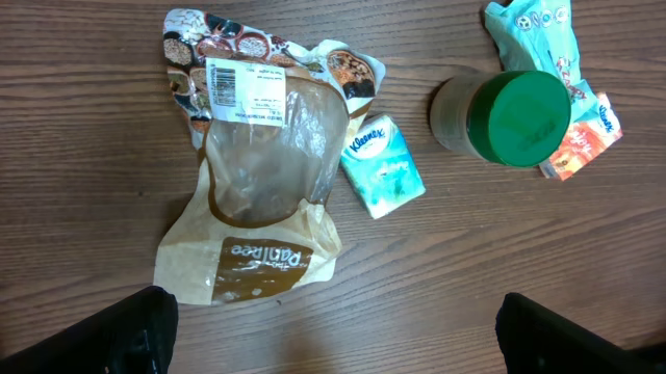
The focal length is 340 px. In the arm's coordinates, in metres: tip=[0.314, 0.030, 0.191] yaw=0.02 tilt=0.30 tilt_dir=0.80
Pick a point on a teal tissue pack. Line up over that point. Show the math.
Teal tissue pack: pixel (378, 162)
Where the gripper would land: (286, 180)
Error right in the picture ≈ 0.074 m
Error up in the picture ≈ 0.010 m
Picture right, in the arm's axes = (cos(yaw), sin(yaw)) = (cos(0.02), sin(0.02)) = (1.000, 0.020)
Picture up, in the arm's axes = (-sin(yaw), cos(yaw)) = (-0.020, 1.000)
Move = error right × picture right + error up × picture up = 0.074 × (1.000, 0.020) + 0.010 × (-0.020, 1.000) = (0.074, 0.011) m
Target = tip + move = (0.314, 0.030) + (0.074, 0.011) = (0.388, 0.041) m
Length of the move = √(0.074² + 0.011²) = 0.075 m
Lined up before moving (within 0.02 m)? 0.075 ≥ 0.02, so no
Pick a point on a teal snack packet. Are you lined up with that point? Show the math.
Teal snack packet: pixel (528, 25)
Where the gripper would land: (286, 180)
Error right in the picture ≈ 0.198 m
Error up in the picture ≈ 0.119 m
Picture right, in the arm's axes = (cos(yaw), sin(yaw)) = (cos(0.02), sin(0.02)) = (1.000, 0.020)
Picture up, in the arm's axes = (-sin(yaw), cos(yaw)) = (-0.020, 1.000)
Move = error right × picture right + error up × picture up = 0.198 × (1.000, 0.020) + 0.119 × (-0.020, 1.000) = (0.196, 0.123) m
Target = tip + move = (0.314, 0.030) + (0.196, 0.123) = (0.510, 0.153) m
Length of the move = √(0.196² + 0.123²) = 0.231 m
Lined up (within 0.02 m)? 0.231 ≥ 0.02, so no
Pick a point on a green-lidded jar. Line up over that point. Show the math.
Green-lidded jar: pixel (501, 114)
Where the gripper would land: (286, 180)
Error right in the picture ≈ 0.139 m
Error up in the picture ≈ 0.049 m
Picture right, in the arm's axes = (cos(yaw), sin(yaw)) = (cos(0.02), sin(0.02)) = (1.000, 0.020)
Picture up, in the arm's axes = (-sin(yaw), cos(yaw)) = (-0.020, 1.000)
Move = error right × picture right + error up × picture up = 0.139 × (1.000, 0.020) + 0.049 × (-0.020, 1.000) = (0.138, 0.052) m
Target = tip + move = (0.314, 0.030) + (0.138, 0.052) = (0.452, 0.082) m
Length of the move = √(0.138² + 0.052²) = 0.147 m
Lined up before moving (within 0.02 m)? 0.147 ≥ 0.02, so no
